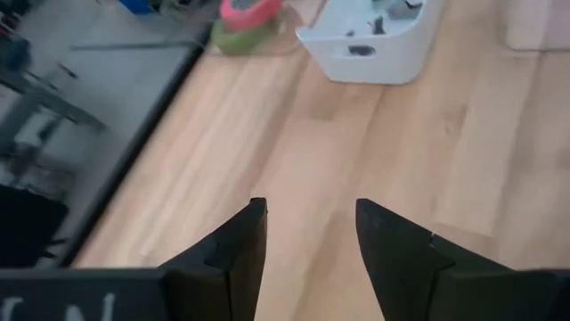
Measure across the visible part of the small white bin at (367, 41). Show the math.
Actual size: about 14.4 cm
Opposite edges: (301, 41), (432, 41)
Size in pixels = 432 - 301 = 131 px
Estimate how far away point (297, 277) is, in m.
0.29
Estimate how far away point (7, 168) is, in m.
2.30
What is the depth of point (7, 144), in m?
2.06
